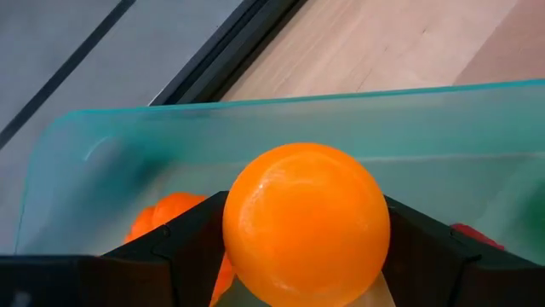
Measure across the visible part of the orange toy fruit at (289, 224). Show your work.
Real size ~ 4.5 cm
Edge pixels: (223, 226), (388, 223)
Apparent size = sqrt((388 - 223)**2 + (226 - 223)**2) = 165 px
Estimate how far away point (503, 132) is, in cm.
12.4
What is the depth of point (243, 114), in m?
0.107
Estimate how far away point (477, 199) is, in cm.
13.0
